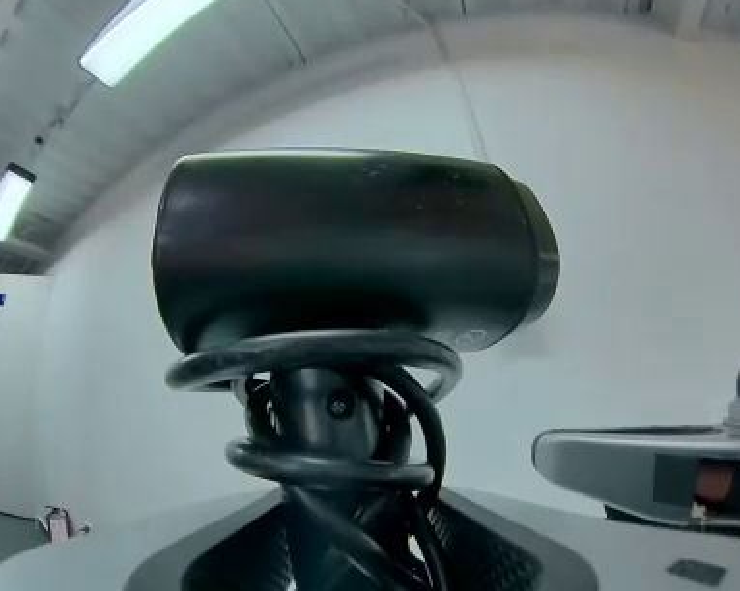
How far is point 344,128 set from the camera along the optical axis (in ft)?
2.938

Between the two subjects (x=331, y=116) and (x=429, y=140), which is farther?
(x=331, y=116)

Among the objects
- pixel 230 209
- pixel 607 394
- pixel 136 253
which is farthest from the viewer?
pixel 136 253

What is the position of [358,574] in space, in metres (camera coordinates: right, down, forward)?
(-0.004, 0.095, 0.072)

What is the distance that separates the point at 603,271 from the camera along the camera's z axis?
1.685 ft

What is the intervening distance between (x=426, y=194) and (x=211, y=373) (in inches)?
3.52

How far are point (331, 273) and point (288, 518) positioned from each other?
84 millimetres

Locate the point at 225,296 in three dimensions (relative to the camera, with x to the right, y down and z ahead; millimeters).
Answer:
(-44, -1, 84)

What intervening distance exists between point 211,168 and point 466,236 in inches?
3.42

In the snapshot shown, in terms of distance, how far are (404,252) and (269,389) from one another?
6.4cm

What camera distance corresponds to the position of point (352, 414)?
8.9 cm

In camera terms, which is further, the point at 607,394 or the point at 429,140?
the point at 429,140

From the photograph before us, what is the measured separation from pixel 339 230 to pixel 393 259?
19 millimetres

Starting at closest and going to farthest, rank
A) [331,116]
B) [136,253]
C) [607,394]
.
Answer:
[607,394]
[331,116]
[136,253]

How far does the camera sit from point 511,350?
20.69 inches

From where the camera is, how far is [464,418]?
1.670 ft

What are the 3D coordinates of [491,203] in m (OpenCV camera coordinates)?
(0.042, -0.033, 0.099)

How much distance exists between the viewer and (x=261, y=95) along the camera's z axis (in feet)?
3.884

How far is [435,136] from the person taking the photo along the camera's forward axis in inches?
30.11

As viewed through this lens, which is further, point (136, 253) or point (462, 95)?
point (136, 253)

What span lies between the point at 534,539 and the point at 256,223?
119mm

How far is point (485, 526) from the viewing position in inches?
2.54

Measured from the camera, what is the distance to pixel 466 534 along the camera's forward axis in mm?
71
